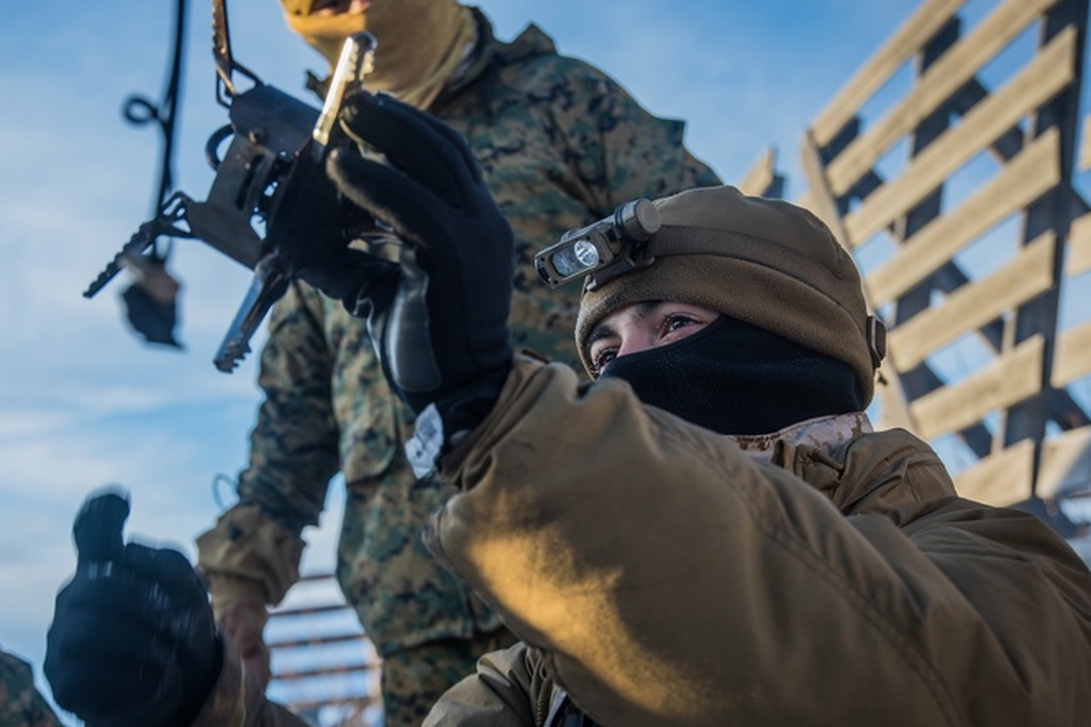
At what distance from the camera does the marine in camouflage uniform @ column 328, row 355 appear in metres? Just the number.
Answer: 2.31
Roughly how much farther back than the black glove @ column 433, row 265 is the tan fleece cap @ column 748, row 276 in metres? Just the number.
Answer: 0.29
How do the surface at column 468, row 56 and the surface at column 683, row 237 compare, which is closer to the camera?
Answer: surface at column 683, row 237
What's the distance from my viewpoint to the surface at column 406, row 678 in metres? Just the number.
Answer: 2.07
